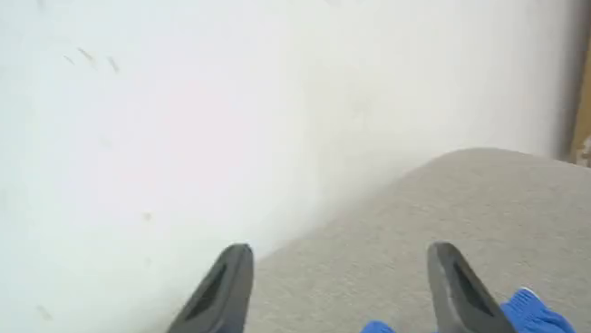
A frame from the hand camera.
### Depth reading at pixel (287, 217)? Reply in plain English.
Pixel (287, 217) sits about 58.4 cm away.

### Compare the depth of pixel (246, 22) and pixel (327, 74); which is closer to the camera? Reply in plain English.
Pixel (246, 22).

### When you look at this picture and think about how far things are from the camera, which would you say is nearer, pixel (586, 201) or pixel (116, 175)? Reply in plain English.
Pixel (586, 201).

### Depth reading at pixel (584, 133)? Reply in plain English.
94.6 cm or so.

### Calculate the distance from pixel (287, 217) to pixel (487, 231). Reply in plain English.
My estimate is 28.3 cm.

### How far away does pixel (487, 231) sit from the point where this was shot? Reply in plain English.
That's 35.9 cm.

